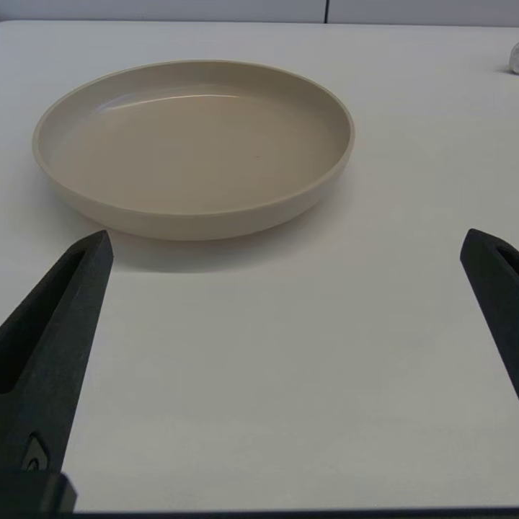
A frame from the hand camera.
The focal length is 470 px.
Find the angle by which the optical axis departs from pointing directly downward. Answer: 47°.
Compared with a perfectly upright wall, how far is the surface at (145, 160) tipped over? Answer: 88°.
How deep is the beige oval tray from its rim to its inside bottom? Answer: 28mm.
